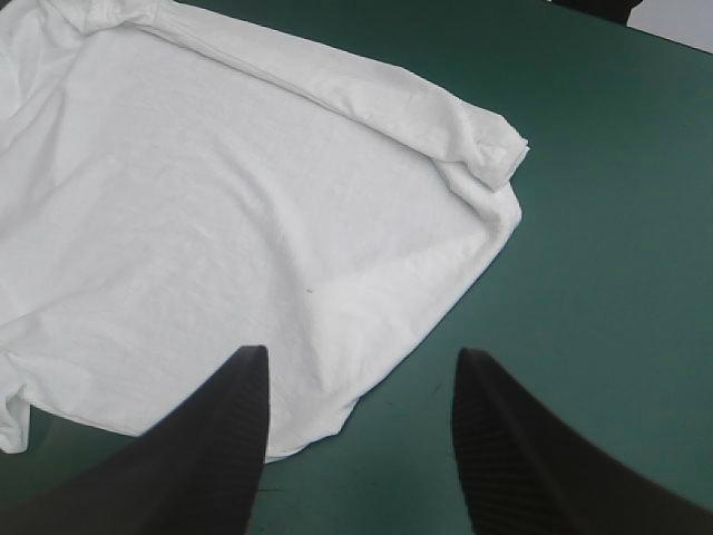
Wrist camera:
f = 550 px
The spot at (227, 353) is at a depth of 0.434 metres.
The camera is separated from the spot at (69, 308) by 0.454 metres.
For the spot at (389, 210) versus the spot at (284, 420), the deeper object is the spot at (389, 210).
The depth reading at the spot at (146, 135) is 0.517 metres.
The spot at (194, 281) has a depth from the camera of 0.459 metres.
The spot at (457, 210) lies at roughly 0.475 metres from the camera.
